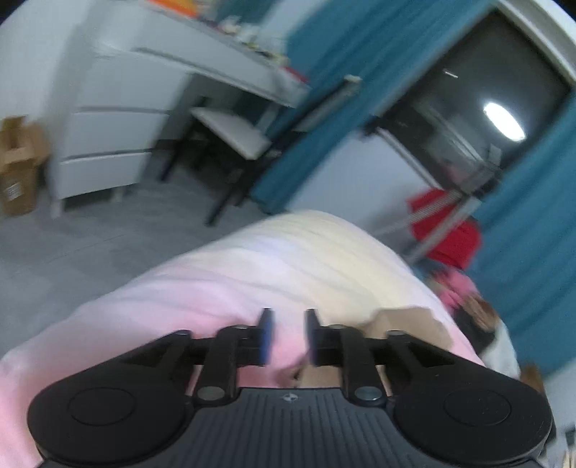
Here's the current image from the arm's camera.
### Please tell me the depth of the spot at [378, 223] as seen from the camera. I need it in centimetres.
157.7

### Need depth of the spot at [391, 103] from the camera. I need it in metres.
1.423

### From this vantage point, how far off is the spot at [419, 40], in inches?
42.0

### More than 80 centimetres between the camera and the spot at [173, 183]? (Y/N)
Y.

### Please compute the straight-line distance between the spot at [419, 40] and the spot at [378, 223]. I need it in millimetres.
1183

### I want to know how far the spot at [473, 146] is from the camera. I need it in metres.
1.340

